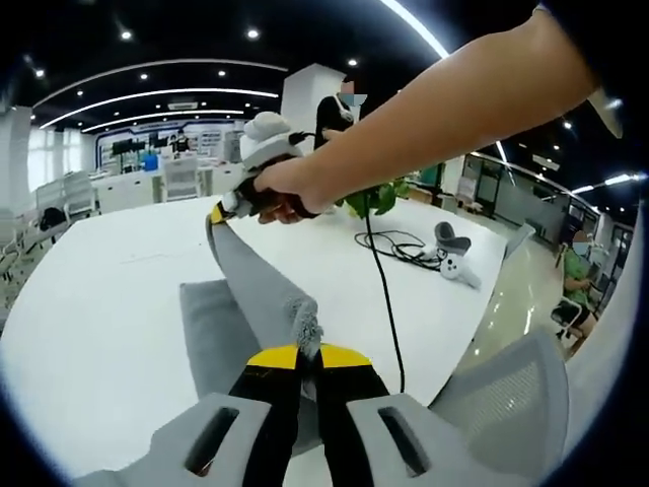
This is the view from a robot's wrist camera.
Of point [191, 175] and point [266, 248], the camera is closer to point [266, 248].
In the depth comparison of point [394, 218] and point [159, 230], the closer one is point [159, 230].
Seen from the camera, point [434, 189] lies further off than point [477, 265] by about 1082 mm.
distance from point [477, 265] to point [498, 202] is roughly 6443 mm
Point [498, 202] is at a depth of 4659 mm.
